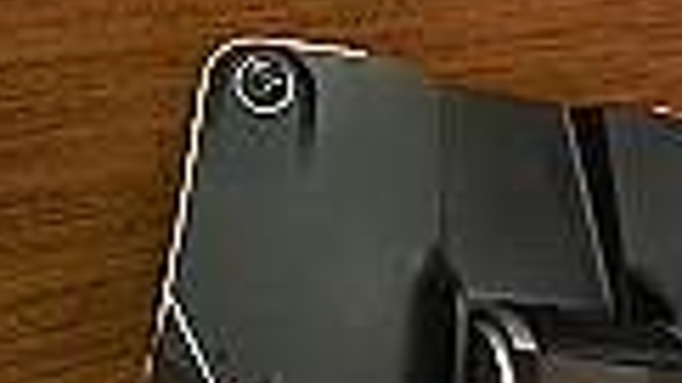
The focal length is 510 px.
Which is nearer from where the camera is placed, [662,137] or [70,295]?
[662,137]

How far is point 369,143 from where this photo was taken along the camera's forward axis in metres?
0.47

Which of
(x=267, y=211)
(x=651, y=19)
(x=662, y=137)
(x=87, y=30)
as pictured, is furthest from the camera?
(x=651, y=19)

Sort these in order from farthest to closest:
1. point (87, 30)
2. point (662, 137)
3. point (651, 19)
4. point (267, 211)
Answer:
point (651, 19) → point (87, 30) → point (662, 137) → point (267, 211)

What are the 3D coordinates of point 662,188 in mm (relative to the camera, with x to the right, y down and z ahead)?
(340, -3, 533)

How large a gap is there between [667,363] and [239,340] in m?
0.32

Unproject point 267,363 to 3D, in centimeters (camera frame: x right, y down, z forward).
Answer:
(-5.6, 13.2, 39.7)

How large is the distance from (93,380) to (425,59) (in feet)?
2.10

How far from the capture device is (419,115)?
48.8 cm

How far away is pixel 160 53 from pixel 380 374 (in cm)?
54.3

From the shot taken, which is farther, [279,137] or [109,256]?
[109,256]

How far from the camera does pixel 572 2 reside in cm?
88.4

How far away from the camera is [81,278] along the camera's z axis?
26.66 inches

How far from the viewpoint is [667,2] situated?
92.5cm

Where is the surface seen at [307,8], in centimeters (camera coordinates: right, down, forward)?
(-4.5, -24.6, 68.6)

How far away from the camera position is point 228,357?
1.289 feet

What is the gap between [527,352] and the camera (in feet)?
1.14

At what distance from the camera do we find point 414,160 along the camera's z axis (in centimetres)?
47.2

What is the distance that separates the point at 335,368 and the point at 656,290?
327mm

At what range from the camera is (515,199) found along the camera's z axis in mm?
517

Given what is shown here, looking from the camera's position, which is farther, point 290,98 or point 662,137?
point 662,137

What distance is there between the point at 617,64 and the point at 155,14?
77.1 centimetres

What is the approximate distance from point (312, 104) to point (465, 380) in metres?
0.26
